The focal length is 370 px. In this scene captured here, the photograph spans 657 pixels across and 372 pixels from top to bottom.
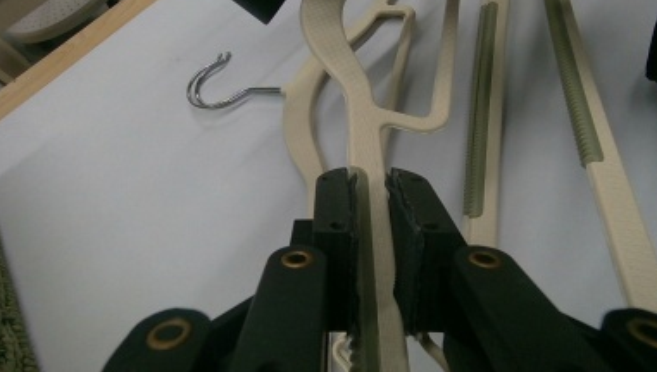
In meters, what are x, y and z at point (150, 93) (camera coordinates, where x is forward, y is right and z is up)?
(0.285, -0.136, 0.071)

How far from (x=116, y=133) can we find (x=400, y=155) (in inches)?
8.23

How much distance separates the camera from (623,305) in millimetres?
141

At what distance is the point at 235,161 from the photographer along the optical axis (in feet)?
0.758

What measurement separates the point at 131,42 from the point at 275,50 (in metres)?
0.149

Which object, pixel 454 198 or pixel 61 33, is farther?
pixel 61 33

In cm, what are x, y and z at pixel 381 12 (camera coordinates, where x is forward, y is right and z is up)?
(25.5, 3.7, 12.0)

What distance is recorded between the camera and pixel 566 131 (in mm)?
183

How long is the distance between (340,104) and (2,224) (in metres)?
0.247

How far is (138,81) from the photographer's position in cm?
29.5

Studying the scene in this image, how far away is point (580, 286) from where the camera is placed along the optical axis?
0.496 ft

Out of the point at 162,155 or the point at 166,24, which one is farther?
the point at 166,24

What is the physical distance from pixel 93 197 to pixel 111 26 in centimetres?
23.6

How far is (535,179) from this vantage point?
0.578 ft

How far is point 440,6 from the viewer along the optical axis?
0.812 feet

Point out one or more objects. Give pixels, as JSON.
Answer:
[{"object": "top hanger", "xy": [371, 135]}]

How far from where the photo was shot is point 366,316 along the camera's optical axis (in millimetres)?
83
